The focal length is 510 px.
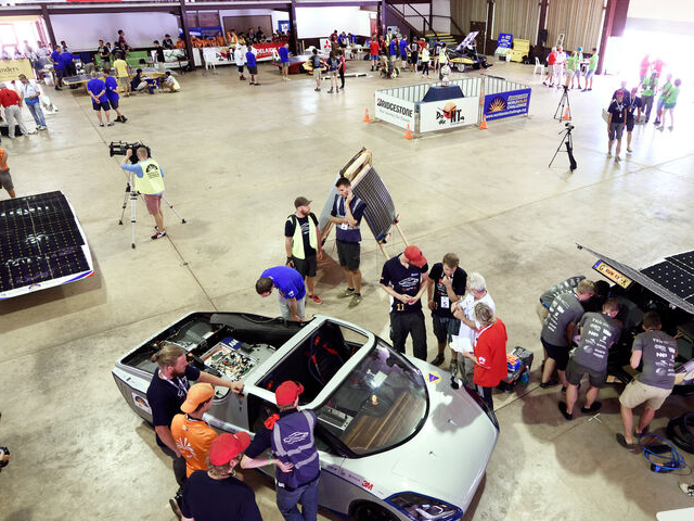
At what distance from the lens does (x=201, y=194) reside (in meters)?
12.2

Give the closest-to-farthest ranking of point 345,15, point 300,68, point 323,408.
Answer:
point 323,408 < point 300,68 < point 345,15

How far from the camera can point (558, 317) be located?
5.34 meters

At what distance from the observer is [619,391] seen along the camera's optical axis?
5.78m

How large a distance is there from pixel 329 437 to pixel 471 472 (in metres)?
1.24

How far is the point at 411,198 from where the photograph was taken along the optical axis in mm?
11365

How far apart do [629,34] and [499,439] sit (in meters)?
27.0

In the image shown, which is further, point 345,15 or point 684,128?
point 345,15

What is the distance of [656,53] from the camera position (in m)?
23.8

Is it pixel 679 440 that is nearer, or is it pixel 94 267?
pixel 679 440

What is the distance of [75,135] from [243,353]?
14944mm

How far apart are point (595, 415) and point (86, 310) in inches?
285

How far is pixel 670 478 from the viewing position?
472 centimetres

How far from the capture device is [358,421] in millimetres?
4466

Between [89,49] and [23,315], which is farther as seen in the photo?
[89,49]

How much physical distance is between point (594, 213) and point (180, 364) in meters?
8.97

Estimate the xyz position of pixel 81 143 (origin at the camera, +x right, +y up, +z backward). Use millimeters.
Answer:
(-7888, 3516, -16509)

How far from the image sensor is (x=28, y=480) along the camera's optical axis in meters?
5.44

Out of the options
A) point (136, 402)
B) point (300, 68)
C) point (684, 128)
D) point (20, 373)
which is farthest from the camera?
point (300, 68)

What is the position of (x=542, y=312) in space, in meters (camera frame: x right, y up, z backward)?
(2.39, -0.63, -5.95)

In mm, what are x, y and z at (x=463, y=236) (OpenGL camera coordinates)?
(2243, 464, -9528)

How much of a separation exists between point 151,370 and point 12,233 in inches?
201

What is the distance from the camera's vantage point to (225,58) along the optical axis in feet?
97.1
